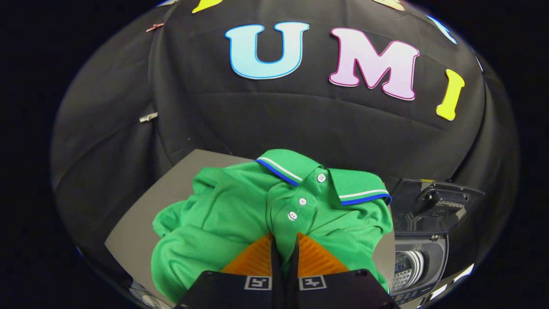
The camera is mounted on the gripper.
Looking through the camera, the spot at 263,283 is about 5.5 centimeters away.
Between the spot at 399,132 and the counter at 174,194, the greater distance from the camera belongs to the spot at 399,132.
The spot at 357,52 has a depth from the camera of 40.8 centimeters.
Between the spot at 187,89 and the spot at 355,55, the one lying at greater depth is the spot at 187,89.
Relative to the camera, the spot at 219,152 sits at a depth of 81.7 centimeters.
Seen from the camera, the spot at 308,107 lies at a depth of 58.8 centimeters.
